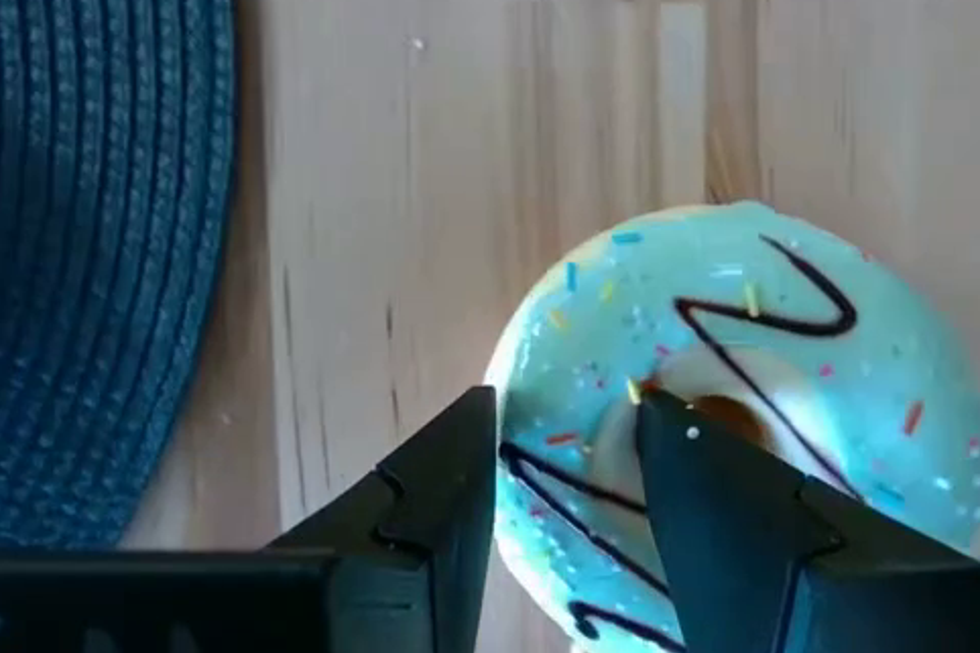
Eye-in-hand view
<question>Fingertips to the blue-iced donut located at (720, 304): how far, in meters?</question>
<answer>0.030</answer>
